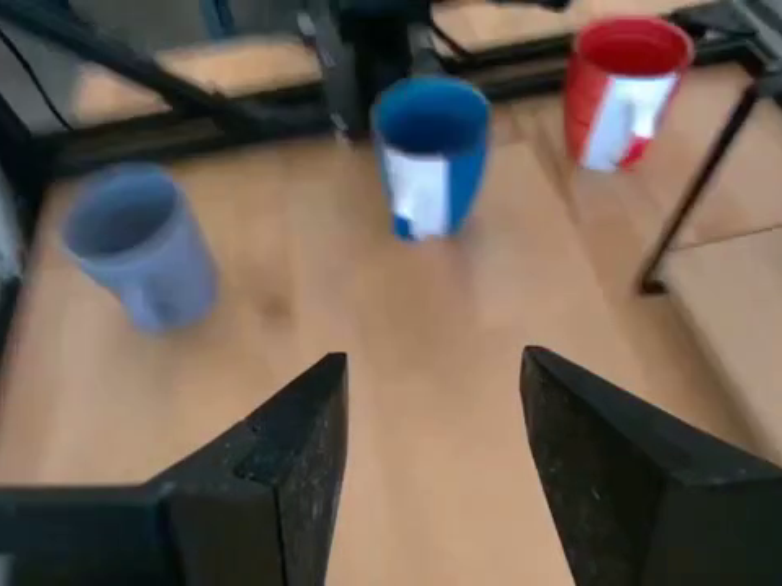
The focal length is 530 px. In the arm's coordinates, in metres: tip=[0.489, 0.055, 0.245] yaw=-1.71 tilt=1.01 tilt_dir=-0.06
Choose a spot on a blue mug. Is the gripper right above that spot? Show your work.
Blue mug: pixel (430, 113)
Where the gripper would land: (453, 580)
Error right in the image ≈ 0.008 m (measured parallel to the ground, though from here the point appears left of the landing spot)
Error up in the image ≈ 0.303 m
Image right, in the arm's axes = (cos(yaw), sin(yaw)) = (cos(-1.71), sin(-1.71)) = (-0.139, -0.990)
Image up, in the arm's axes = (-sin(yaw), cos(yaw)) = (0.990, -0.139)
Move = error right × image right + error up × image up = 0.008 × (-0.139, -0.990) + 0.303 × (0.990, -0.139) = (0.299, -0.050) m
Goal = tip + move = (0.489, 0.055) + (0.299, -0.050) = (0.788, 0.005) m
Length of the move = √(0.299² + (-0.050)²) = 0.303 m
Lined up (within 0.02 m)? 0.303 ≥ 0.02, so no
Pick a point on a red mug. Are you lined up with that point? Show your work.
Red mug: pixel (632, 49)
Where the gripper would land: (453, 580)
Error right in the image ≈ 0.177 m
Error up in the image ≈ 0.371 m
Image right, in the arm's axes = (cos(yaw), sin(yaw)) = (cos(-1.71), sin(-1.71)) = (-0.139, -0.990)
Image up, in the arm's axes = (-sin(yaw), cos(yaw)) = (0.990, -0.139)
Move = error right × image right + error up × image up = 0.177 × (-0.139, -0.990) + 0.371 × (0.990, -0.139) = (0.343, -0.227) m
Goal = tip + move = (0.489, 0.055) + (0.343, -0.227) = (0.832, -0.172) m
Length of the move = √(0.343² + (-0.227)²) = 0.411 m
Lined up (within 0.02 m)? 0.411 ≥ 0.02, so no
